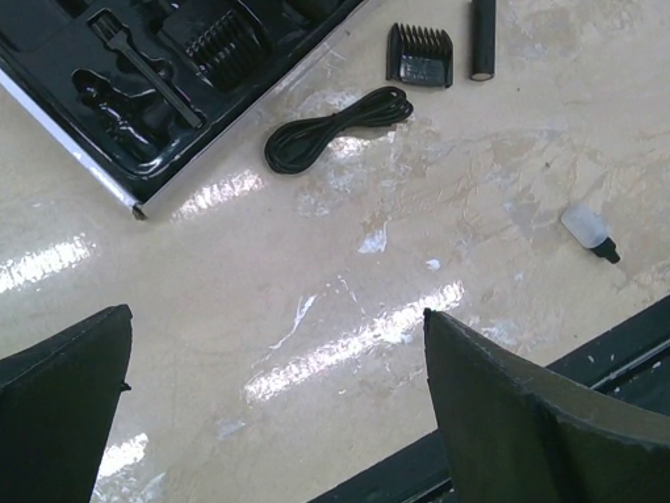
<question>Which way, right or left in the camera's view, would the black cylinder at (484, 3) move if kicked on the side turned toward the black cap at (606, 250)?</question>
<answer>Left.</answer>
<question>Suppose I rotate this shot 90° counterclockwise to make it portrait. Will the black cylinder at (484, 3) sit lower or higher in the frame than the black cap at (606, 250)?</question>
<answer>Lower.</answer>
